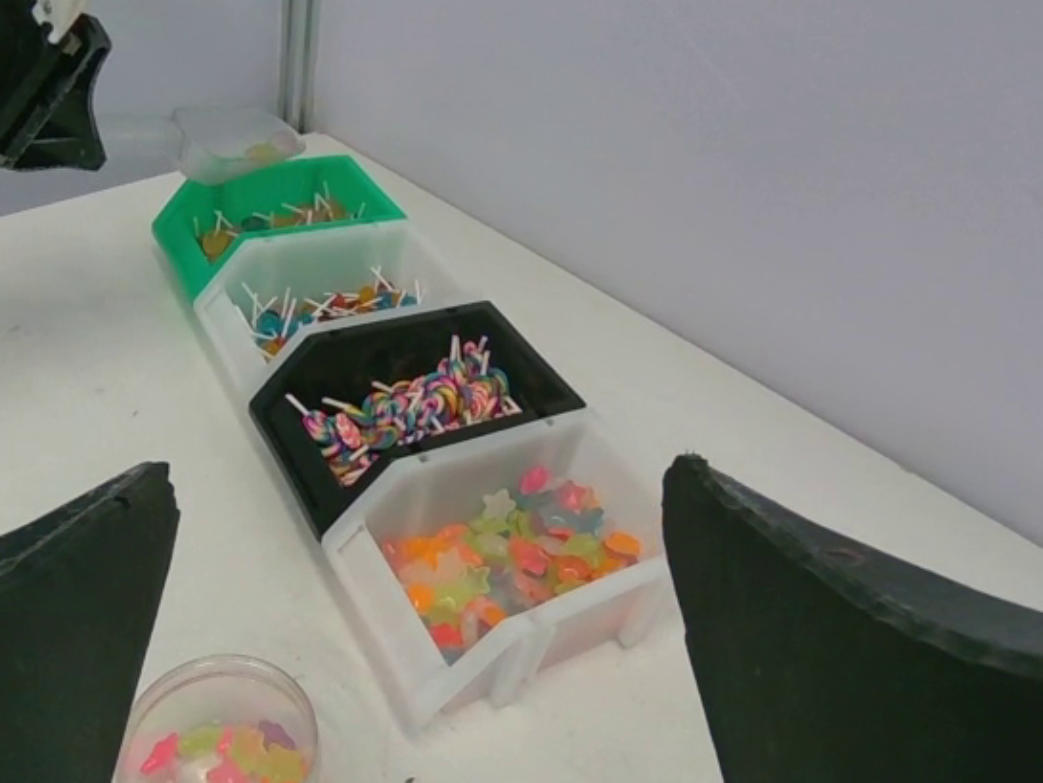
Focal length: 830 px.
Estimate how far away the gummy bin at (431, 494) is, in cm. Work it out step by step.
Actual size: about 18.7 cm
Opposite edges: (354, 626), (650, 490)
Size in pixels = sqrt((650 - 354)^2 + (626 - 490)^2) = 326 px
Depth = focal length * actual size / size in pixels = 830 * 18.7 / 326 = 47.6 cm
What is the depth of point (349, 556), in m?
0.456
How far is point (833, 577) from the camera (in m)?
0.089
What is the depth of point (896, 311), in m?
0.607
